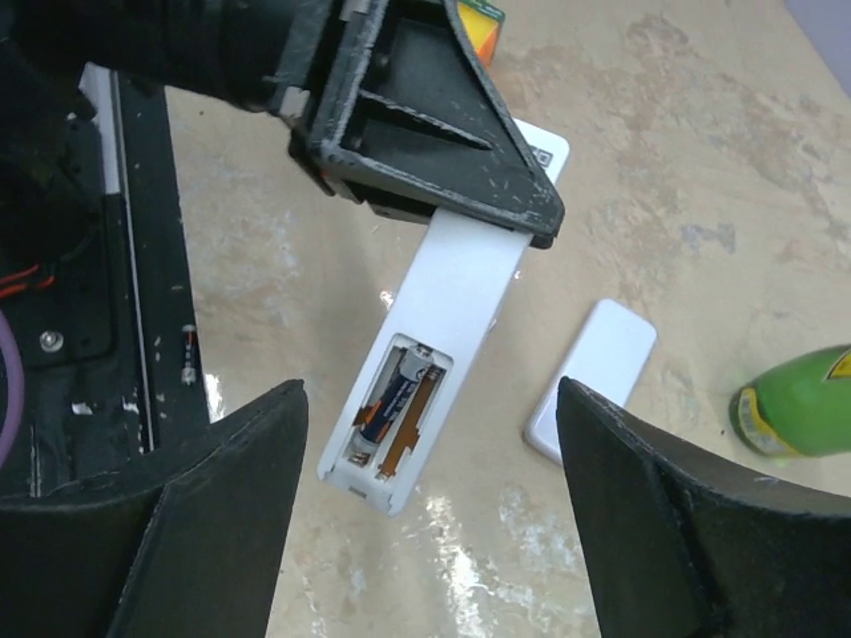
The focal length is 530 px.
end effector approach distance the orange Sponge Daddy pack	423 mm
the orange Sponge Daddy pack sideways correction	right by 43 mm
